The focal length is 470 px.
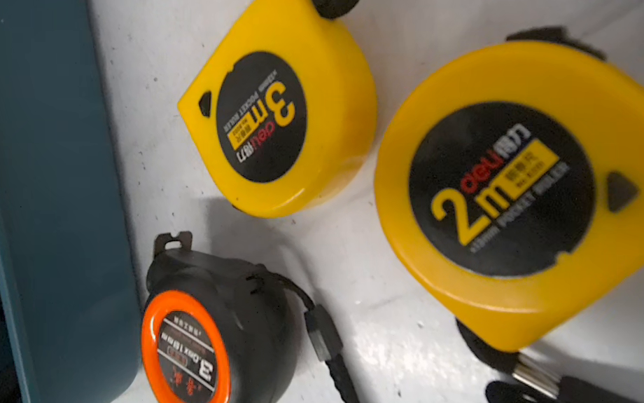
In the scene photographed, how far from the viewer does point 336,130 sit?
12.1 cm

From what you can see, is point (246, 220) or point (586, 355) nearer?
point (586, 355)

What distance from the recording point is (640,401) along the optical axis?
0.405 ft

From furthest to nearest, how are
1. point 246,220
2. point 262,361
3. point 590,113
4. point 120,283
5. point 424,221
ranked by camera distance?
point 120,283 → point 246,220 → point 262,361 → point 424,221 → point 590,113

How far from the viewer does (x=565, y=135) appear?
9.6 cm

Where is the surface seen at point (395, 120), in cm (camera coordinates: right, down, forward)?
(1.6, -1.8, 11.2)

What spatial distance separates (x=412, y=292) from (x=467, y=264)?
40 mm

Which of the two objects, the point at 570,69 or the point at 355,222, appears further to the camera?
the point at 355,222

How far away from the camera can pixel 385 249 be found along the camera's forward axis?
0.495ft

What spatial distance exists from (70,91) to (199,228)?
0.078 metres

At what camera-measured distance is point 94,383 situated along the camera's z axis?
0.190 meters

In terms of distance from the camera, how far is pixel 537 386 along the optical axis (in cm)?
12.6

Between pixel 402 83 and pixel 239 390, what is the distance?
9.9 centimetres

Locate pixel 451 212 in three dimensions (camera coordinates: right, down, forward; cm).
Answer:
(2.8, 0.2, 11.0)

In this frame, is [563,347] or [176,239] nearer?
[563,347]

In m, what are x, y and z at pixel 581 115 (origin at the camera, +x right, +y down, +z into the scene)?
(0.047, -0.015, 0.094)

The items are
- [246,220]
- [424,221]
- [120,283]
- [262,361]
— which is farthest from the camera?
[120,283]

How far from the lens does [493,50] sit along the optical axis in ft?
0.326

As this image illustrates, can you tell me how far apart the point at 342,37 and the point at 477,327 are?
0.077 m

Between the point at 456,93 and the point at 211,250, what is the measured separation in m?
0.122

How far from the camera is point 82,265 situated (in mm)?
188

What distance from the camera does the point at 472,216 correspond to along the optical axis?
0.355ft

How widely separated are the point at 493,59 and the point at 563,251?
3.8cm
